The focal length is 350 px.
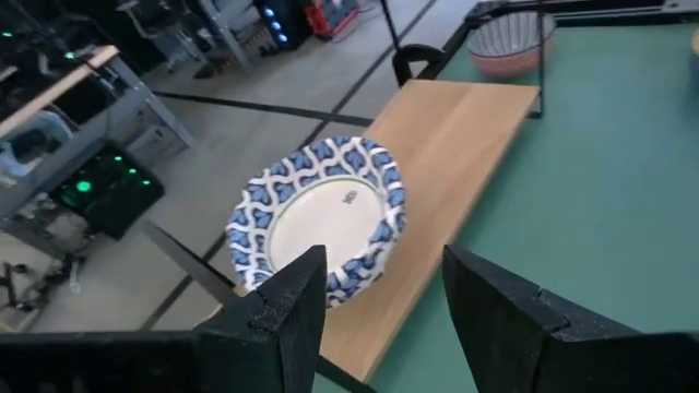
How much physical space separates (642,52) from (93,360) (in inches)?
26.09

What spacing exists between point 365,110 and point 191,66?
3309 mm

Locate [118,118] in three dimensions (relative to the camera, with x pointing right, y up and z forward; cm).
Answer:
(-175.0, 61.0, 261.8)

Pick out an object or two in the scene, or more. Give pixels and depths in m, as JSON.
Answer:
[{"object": "wooden shelf", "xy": [459, 131], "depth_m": 0.449}, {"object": "grey-blue bowl", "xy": [510, 43], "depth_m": 0.563}]

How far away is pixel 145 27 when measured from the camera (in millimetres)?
4306

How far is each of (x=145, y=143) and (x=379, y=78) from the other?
206.0 centimetres

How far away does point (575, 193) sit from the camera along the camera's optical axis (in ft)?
1.260

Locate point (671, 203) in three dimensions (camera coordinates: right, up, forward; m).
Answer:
(0.309, -0.003, 0.339)

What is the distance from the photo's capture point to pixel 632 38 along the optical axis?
51.4 cm

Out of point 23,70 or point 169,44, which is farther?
point 169,44

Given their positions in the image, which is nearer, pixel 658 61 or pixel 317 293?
pixel 317 293

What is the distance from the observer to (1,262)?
2.412 meters

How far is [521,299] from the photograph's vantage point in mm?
69

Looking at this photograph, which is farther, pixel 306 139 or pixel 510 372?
pixel 306 139

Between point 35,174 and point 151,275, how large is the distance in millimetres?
1130

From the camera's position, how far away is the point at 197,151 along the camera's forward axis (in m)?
2.884

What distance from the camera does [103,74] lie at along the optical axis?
2572 millimetres

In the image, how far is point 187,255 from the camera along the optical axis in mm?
265
